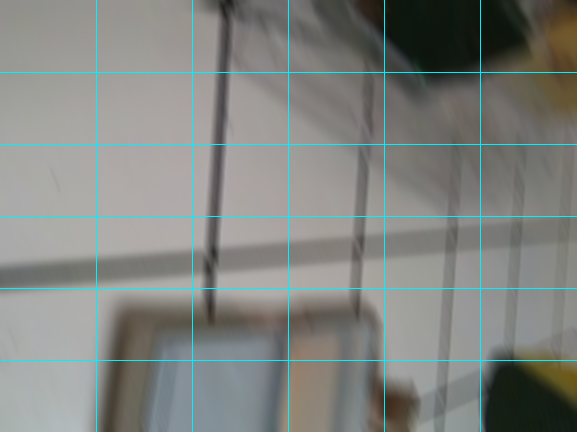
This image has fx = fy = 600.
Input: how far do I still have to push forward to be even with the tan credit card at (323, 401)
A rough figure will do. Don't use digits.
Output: One hundred twenty-five millimetres
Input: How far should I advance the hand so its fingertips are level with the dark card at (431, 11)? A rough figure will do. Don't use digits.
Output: One hundred sixty-three millimetres
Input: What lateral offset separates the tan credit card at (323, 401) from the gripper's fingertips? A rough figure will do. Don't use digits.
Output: Right: fifty-three millimetres
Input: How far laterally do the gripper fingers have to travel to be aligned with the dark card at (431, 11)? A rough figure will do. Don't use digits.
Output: Right: eighty-six millimetres
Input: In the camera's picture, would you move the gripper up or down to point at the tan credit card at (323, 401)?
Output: Down
